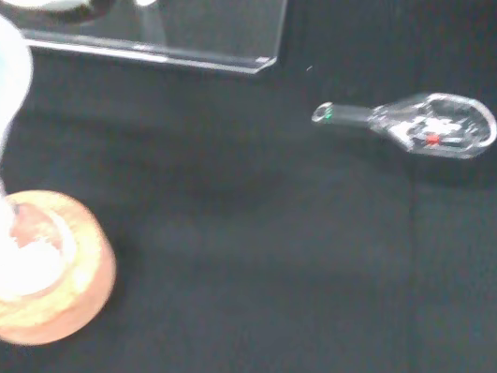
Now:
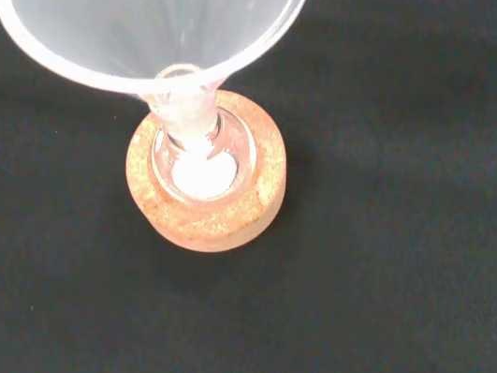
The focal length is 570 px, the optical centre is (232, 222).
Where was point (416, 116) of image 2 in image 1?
[230, 207]
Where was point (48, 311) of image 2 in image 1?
out of view
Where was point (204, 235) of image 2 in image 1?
[19, 326]
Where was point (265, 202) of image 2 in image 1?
[81, 291]
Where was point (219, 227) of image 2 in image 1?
[34, 317]
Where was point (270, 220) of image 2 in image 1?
[98, 307]
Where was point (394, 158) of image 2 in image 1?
[211, 245]
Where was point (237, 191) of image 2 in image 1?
[55, 283]
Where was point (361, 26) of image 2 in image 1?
[183, 134]
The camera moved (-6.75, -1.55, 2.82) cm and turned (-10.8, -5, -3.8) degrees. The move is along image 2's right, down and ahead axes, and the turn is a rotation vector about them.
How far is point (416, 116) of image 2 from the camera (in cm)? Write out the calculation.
In image 1: (230, 207)
Lens distortion: small
Without the rotation = (230, 207) rotated by (10.8, 5, 3.8) degrees = (285, 99)
Disparity in x = 285 - 416 = -131 px
Pixels from centre = 285 - 232 = 53 px
Depth = (focal length * move right - pixels from centre * move ahead) / disparity = (570 * (-6.75) - 53 * 2.82) / (-131) = (-3847.5 - 149.46) / (-131) = -3996.96 / (-131) = 30.5 cm
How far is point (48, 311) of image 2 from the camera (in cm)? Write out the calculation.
In image 1: out of view, so can't triangulate
Depth: about 28.9 cm
